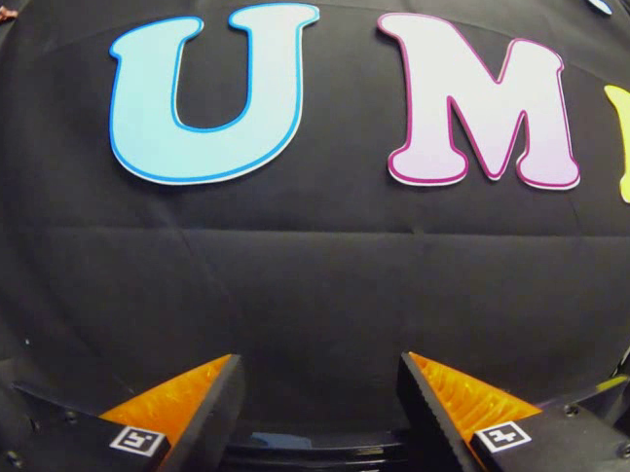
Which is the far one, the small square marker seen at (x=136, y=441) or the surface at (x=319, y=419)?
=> the surface at (x=319, y=419)
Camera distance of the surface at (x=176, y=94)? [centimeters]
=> approx. 37.5 cm
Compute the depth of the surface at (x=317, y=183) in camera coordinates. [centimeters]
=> approx. 40.2 cm
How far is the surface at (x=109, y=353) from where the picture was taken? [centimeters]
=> approx. 44.2 cm
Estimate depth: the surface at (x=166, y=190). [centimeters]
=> approx. 39.7 cm
